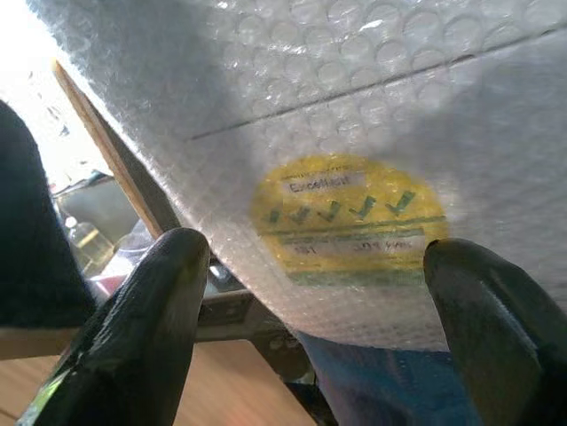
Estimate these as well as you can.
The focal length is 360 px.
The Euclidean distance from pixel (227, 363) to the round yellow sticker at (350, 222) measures 17.2 in.
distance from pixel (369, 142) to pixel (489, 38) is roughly 1.7 in
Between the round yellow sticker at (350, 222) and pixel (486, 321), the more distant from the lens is the round yellow sticker at (350, 222).
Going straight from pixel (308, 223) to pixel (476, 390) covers 3.5 in.
